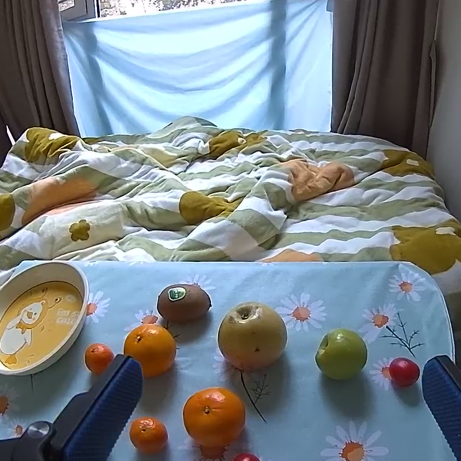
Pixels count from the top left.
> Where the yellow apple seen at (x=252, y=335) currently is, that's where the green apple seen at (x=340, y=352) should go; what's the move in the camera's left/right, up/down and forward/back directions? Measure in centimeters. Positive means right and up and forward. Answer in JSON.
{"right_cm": -8.6, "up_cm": 1.9, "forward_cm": 0.0}
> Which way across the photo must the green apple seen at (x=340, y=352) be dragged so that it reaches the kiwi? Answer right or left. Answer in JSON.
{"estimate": "left"}
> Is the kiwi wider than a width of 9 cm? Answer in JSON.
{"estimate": false}
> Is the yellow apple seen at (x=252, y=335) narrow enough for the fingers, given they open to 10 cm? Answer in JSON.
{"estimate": true}
